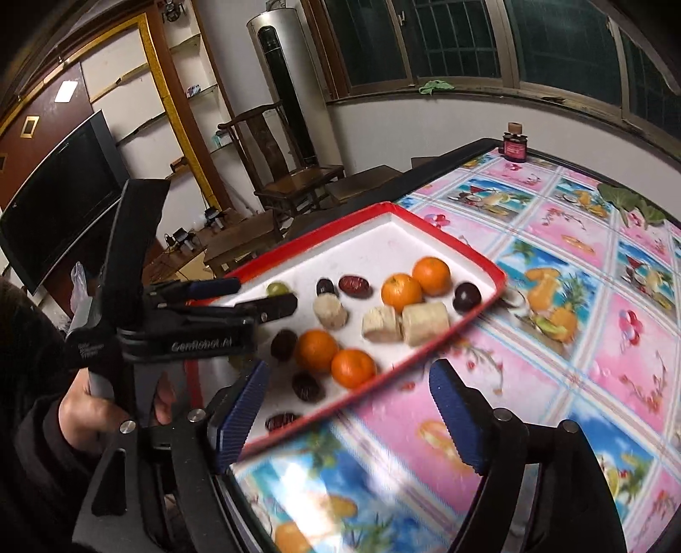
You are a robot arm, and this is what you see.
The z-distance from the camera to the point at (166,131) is 125.6 centimeters.
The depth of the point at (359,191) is 112.3 centimeters.
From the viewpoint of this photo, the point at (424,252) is 29.1 centimeters away.
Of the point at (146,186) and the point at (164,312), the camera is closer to the point at (146,186).
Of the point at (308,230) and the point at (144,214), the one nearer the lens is the point at (144,214).
